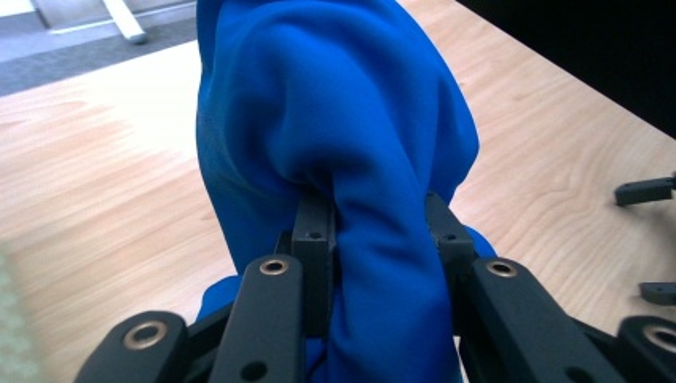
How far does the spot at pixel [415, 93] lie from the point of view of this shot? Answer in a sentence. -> The camera is 87 millimeters from the spot at pixel [415, 93].
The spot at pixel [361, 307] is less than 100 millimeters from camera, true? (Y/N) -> Y
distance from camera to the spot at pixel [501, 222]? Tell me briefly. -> 302 millimeters or so.
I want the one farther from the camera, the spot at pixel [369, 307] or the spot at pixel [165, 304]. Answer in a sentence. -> The more distant is the spot at pixel [165, 304].
